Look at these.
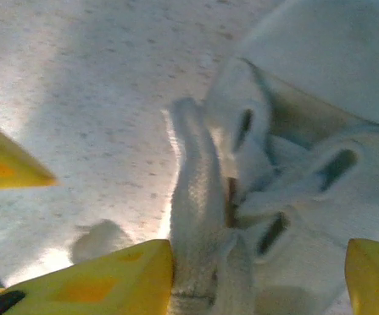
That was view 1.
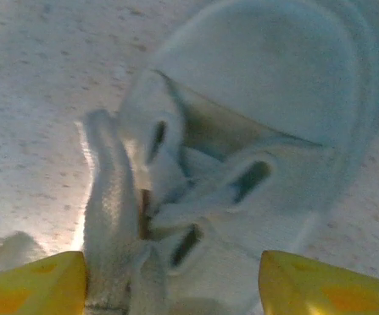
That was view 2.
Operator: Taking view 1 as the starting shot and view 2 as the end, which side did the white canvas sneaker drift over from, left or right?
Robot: right
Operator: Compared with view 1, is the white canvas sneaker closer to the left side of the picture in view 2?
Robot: yes
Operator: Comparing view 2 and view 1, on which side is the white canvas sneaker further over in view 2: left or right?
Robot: left
